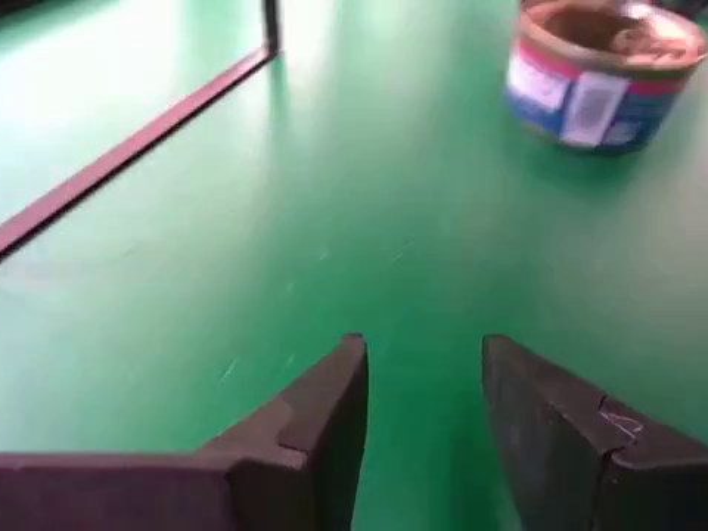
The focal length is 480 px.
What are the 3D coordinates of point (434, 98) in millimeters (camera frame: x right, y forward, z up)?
(44, 256, 90)

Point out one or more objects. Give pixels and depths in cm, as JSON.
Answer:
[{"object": "red-labelled can", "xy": [601, 74], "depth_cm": 19.7}]

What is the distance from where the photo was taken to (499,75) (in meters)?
0.279

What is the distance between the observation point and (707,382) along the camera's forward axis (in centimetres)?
13.7

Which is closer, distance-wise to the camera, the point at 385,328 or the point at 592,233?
the point at 385,328

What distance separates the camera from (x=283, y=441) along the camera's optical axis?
61 millimetres

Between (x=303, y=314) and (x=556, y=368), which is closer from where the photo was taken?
(x=556, y=368)

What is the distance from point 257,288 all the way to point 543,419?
0.352 feet

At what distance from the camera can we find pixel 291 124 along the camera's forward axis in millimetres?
230

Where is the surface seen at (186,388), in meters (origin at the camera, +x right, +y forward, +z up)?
(-0.046, 0.133, -0.034)

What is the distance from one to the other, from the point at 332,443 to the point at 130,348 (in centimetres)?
9.7

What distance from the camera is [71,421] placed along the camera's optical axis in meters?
0.126

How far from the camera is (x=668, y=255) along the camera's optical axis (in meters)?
0.175

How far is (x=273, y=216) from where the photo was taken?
0.603ft

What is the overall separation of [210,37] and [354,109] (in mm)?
122

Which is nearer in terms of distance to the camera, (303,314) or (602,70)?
(303,314)

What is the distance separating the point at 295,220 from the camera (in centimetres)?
18.2

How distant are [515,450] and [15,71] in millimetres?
301
